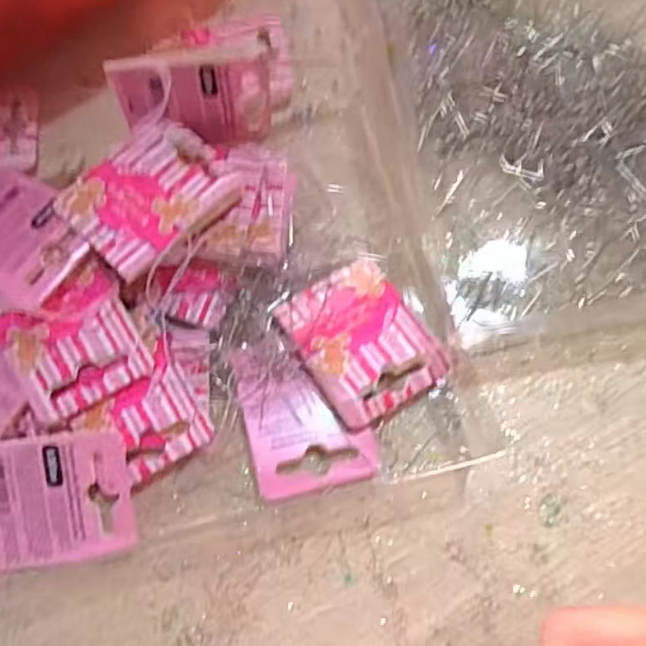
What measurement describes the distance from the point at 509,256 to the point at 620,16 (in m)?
0.133

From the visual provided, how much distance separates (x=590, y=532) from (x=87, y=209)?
220mm

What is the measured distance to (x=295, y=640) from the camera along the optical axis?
21.5 cm

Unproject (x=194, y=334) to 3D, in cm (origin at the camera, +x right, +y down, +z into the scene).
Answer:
(-4.9, 0.5, 24.6)

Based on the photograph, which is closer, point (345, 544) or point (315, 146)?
point (345, 544)

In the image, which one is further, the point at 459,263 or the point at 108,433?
the point at 459,263

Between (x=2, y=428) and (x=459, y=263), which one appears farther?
(x=459, y=263)

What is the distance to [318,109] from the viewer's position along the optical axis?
28.4cm

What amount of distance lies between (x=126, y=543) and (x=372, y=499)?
0.293 feet

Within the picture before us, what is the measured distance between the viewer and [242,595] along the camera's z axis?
0.220m

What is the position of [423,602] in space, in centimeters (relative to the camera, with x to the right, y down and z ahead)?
(3.6, 9.9, 21.8)

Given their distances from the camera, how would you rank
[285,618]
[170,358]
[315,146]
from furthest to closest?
[315,146]
[170,358]
[285,618]

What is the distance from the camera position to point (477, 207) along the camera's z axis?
10.31 inches

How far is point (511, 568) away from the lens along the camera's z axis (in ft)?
0.722

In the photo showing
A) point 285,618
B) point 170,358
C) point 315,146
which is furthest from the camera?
point 315,146

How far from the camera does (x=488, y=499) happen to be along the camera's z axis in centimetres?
22.8

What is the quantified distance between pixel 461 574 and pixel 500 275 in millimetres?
115

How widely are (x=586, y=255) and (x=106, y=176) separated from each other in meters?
0.188

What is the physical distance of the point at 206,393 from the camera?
239mm

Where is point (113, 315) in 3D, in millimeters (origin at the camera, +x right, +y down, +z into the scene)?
(-78, -2, 240)

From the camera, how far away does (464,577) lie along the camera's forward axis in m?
0.220

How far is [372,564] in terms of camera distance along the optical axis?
0.222 metres

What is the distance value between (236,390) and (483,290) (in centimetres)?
10.4
